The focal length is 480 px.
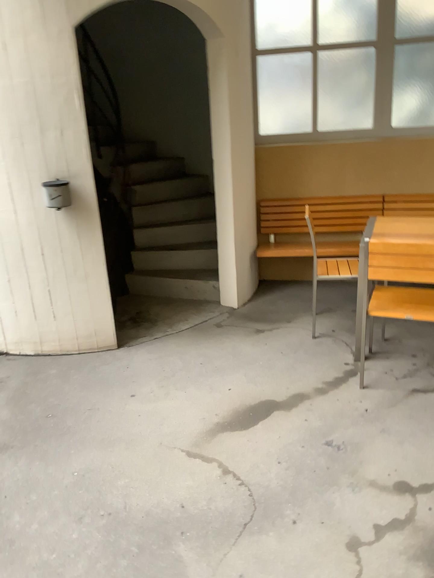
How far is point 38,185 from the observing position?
9.48 feet

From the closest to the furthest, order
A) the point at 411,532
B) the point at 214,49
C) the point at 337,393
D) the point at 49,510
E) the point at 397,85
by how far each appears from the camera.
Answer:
the point at 411,532 → the point at 49,510 → the point at 337,393 → the point at 214,49 → the point at 397,85

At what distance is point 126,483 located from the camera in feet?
6.60

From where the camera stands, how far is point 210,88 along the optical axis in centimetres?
344

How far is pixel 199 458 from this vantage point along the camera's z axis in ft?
7.02

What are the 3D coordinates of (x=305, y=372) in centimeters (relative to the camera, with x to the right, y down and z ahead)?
(52, 53, 281)

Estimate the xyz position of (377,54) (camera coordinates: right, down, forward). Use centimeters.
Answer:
(133, -189, 397)

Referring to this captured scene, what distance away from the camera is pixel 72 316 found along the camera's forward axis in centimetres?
319

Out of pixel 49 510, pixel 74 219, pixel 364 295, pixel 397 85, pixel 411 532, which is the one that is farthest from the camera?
pixel 397 85

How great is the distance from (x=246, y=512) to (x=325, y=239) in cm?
285

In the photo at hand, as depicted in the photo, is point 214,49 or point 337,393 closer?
point 337,393

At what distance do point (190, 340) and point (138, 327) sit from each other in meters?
0.51

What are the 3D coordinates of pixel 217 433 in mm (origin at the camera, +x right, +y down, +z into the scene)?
(5, 726, 2309)

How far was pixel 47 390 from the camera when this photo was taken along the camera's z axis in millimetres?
2787

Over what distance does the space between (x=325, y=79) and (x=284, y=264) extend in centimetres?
165

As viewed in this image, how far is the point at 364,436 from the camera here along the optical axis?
222 centimetres

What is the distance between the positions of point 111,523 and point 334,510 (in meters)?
0.84

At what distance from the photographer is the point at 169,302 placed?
412 cm

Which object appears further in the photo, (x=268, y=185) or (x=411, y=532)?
(x=268, y=185)

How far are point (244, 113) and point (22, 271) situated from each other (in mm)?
2208

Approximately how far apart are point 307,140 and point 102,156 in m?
1.81

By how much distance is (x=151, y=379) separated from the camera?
286cm

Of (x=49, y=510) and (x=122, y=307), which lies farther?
(x=122, y=307)
